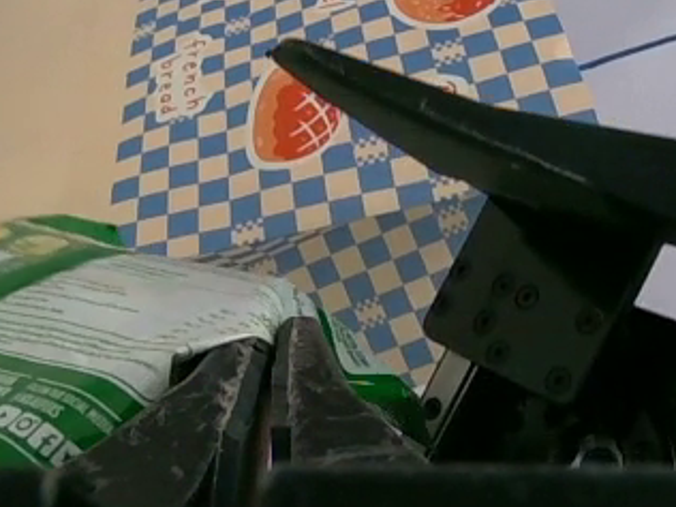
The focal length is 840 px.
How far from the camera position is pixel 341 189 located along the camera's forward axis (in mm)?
289

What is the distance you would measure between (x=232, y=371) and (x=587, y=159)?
8.8 centimetres

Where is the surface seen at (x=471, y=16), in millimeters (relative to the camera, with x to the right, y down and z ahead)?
(50, -90, 318)

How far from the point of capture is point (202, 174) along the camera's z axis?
12.23 inches

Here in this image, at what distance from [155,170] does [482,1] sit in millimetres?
141

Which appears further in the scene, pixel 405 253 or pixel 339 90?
pixel 405 253

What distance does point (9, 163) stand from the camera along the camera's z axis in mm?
347

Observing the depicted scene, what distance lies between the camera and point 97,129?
346mm

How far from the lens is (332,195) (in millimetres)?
289

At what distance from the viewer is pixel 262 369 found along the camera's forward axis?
0.388 feet

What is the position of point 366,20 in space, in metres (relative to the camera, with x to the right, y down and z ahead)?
(0.011, -0.093, 0.333)

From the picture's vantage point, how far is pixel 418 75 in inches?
12.09

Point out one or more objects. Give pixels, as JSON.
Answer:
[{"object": "small green packet", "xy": [1, 339]}]

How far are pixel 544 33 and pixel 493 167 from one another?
0.485 ft

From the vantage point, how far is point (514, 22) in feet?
1.016

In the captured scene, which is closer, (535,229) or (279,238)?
(535,229)

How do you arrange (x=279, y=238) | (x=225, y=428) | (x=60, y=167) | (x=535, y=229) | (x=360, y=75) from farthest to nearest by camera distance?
(x=60, y=167)
(x=279, y=238)
(x=535, y=229)
(x=360, y=75)
(x=225, y=428)

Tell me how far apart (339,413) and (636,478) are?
6.3 centimetres
